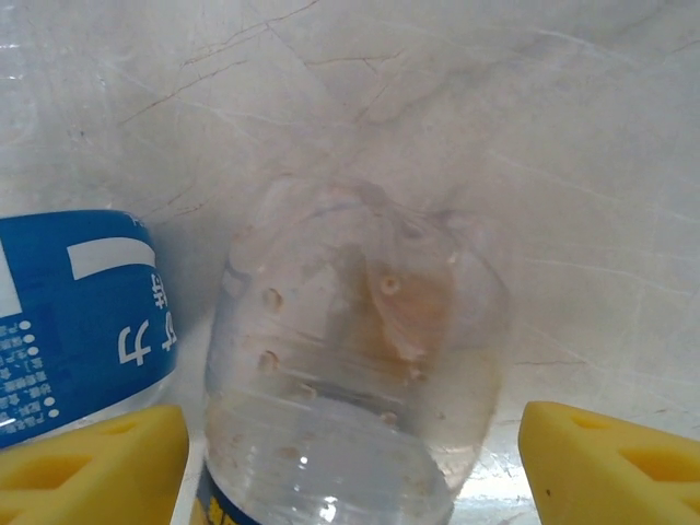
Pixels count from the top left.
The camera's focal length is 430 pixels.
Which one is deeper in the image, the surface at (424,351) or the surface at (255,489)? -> The surface at (424,351).
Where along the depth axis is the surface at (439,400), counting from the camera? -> 126 mm.
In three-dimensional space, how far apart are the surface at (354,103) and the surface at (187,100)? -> 54 mm.
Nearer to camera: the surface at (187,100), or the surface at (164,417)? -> The surface at (164,417).
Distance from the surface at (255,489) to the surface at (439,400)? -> 64 mm.
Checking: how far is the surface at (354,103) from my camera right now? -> 125 mm.
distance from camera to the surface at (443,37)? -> 118 mm.
